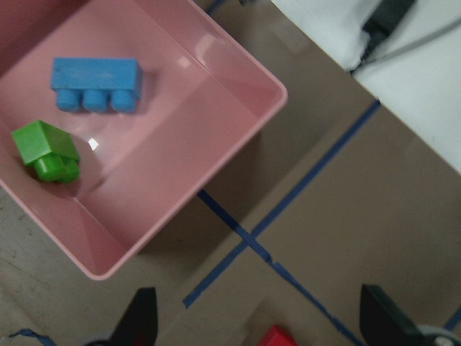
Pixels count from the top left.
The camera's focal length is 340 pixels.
How far ahead of the fingertips is the blue block at (91, 82), measured along the gripper's pointing direction?
Approximately 0.229 m
Calculate the gripper-frame translation, excluding approach, that aligns the gripper with the blue block at (91, 82).
Left by 0.169 m and up by 0.134 m
